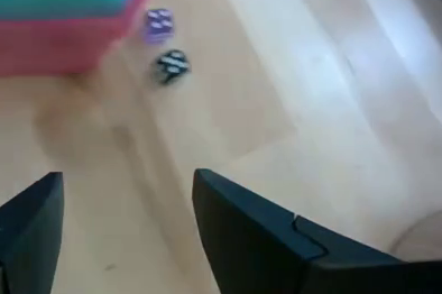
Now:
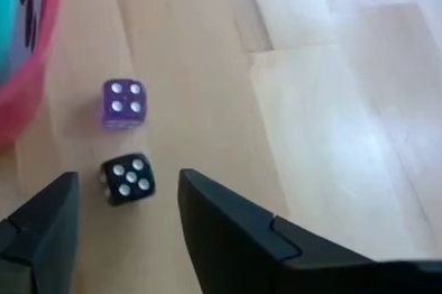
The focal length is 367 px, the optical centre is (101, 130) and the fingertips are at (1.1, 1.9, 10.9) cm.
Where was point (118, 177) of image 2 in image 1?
[165, 63]
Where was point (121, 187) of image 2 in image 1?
[169, 68]
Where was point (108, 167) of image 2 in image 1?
[158, 59]
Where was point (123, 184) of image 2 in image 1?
[169, 66]
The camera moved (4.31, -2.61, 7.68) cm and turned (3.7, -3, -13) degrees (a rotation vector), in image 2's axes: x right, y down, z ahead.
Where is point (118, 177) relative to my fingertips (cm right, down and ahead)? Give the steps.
In image 1: (165, 63)
Lens distortion: small
Corrected for the turn = (165, 63) rotated by (-3.7, 3, 13) degrees = (195, 105)
Shift in x = 195 − 118 = 77 px
Pixels from centre = 195 − 101 = 94 px
Depth = (focal length × move right − pixels from centre × move ahead) / shift = (367 × 4.31 − 94 × 7.68) / 77 = (1581.77 − 721.92) / 77 = 859.85 / 77 = 11.2 cm
Right of the camera = (x − centre x) × depth / focal length = (118 − 101) × 11.2 / 367 = 0.5 cm
Down from the camera = (y − centre y) × depth / focal length = (177 − 130) × 11.2 / 367 = 1.4 cm
From the fingertips = (right, down, depth) − fingertips = (0.5, 1.4, 11.2) − (1.1, 1.9, 10.9) = (-0.6, -0.5, 0.3) cm
Between the fingers? yes
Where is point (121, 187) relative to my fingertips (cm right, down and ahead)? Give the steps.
In image 1: (169, 68)
Lens distortion: small
Corrected for the turn = (169, 68) rotated by (-3.7, 3, 13) degrees = (198, 110)
Shift in x = 198 − 121 = 77 px
Pixels from centre = 198 − 101 = 97 px
Depth = (focal length × move right − pixels from centre × move ahead) / shift = (367 × 4.31 − 97 × 7.68) / 77 = (1581.77 − 744.96) / 77 = 836.81 / 77 = 10.9 cm
Right of the camera = (x − centre x) × depth / focal length = (121 − 101) × 10.9 / 367 = 0.6 cm
Down from the camera = (y − centre y) × depth / focal length = (187 − 130) × 10.9 / 367 = 1.7 cm
From the fingertips = (right, down, depth) − fingertips = (0.6, 1.7, 10.9) − (1.1, 1.9, 10.9) = (-0.5, -0.2, 0.0) cm
Between the fingers? yes
